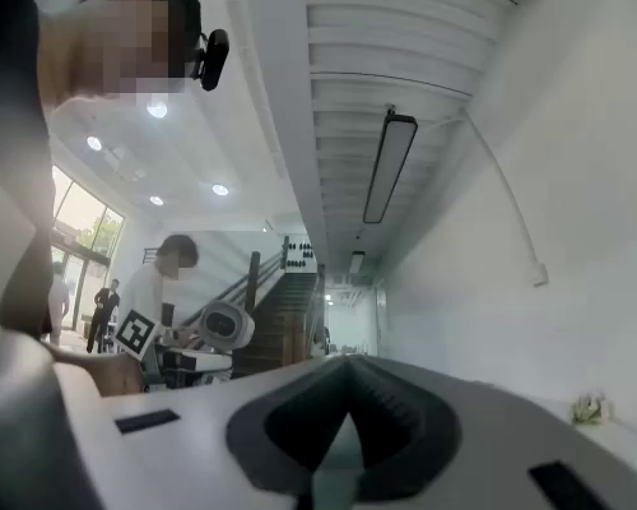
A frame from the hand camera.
The extra depth of point (458, 182) over point (500, 379) is 0.55 metres.
